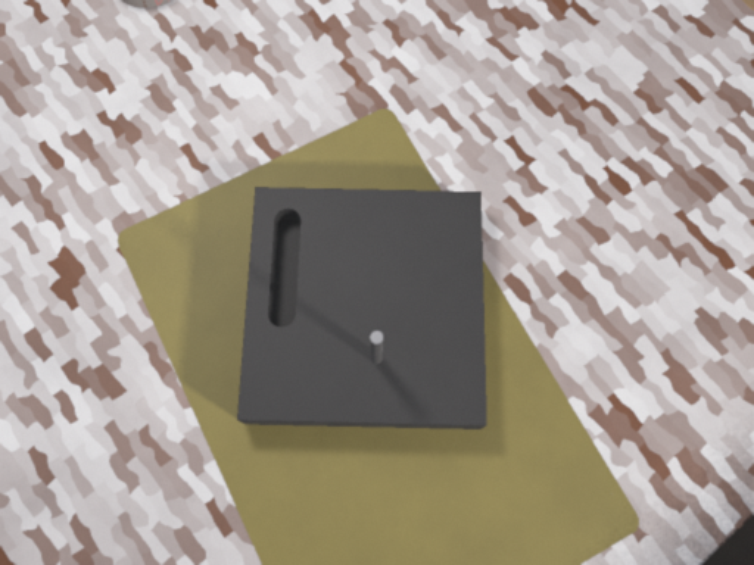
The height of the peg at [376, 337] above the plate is 3 inches.
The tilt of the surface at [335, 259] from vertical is 90°.
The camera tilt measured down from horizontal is 73°.
